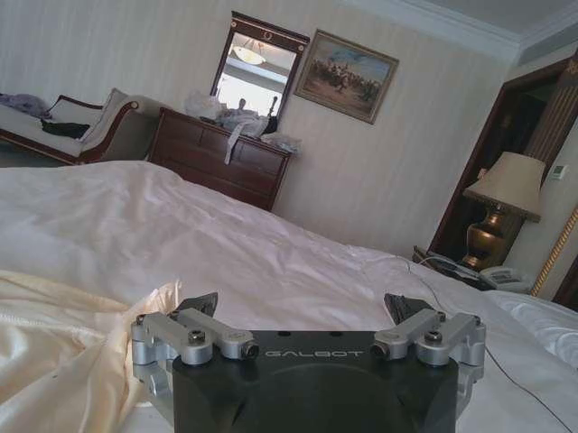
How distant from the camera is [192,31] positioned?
10.972ft

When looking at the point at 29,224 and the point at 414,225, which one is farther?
the point at 414,225

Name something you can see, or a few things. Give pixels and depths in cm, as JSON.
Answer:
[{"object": "clothes", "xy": [64, 351], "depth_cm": 38.7}]

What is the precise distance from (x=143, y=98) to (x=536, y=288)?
298.4 cm

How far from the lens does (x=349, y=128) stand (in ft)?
11.14

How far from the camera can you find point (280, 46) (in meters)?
3.27

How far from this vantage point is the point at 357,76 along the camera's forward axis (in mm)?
3292

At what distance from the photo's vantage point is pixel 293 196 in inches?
139.67

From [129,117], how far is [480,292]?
2.71m

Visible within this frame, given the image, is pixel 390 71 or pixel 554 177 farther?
pixel 390 71

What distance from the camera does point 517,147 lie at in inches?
123.70

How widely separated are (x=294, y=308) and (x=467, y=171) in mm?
3130

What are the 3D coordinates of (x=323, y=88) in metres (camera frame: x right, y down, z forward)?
(0.368, -1.228, 3.334)

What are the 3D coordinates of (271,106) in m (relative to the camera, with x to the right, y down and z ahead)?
(-0.128, -1.068, 3.372)

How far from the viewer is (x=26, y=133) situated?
2823 millimetres

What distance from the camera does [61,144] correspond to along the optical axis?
282.4cm

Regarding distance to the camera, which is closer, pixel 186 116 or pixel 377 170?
pixel 186 116

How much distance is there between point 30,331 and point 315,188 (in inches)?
126.65
